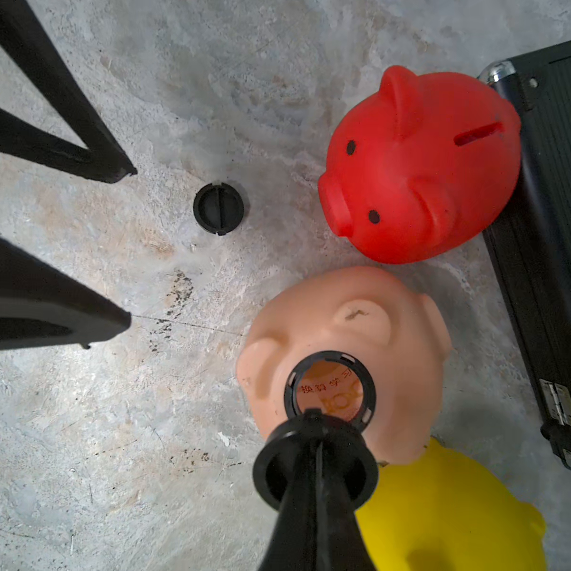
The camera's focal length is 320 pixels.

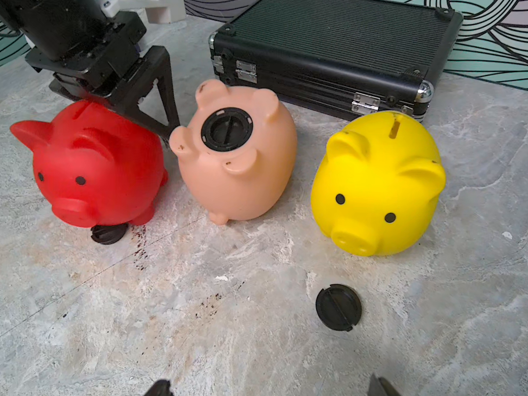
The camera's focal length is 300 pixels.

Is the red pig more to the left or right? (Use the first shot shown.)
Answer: Right
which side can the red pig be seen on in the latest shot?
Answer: Left
